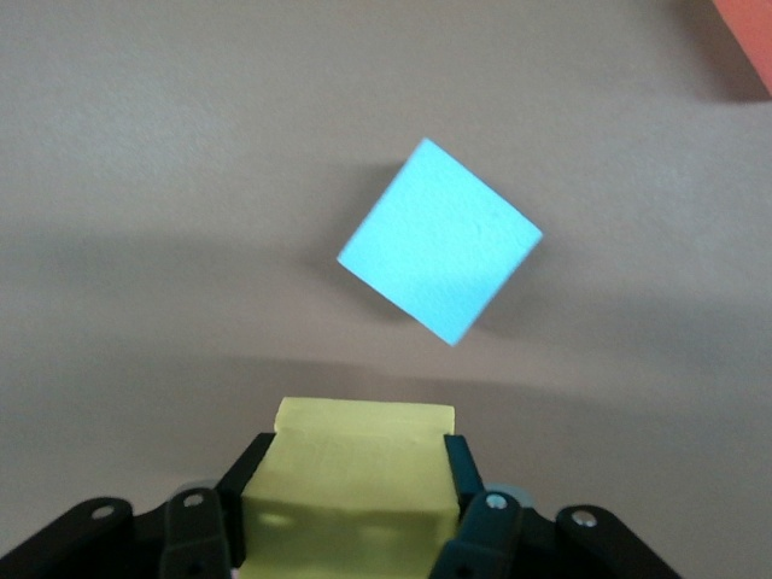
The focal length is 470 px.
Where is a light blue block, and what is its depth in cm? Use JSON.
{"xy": [440, 241], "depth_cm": 17.8}
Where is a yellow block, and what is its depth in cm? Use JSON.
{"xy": [350, 495], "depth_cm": 11.7}
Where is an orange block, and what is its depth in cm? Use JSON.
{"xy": [749, 33], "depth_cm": 21.6}
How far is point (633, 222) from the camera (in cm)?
23.8
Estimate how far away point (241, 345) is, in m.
0.254
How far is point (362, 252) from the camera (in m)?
0.180
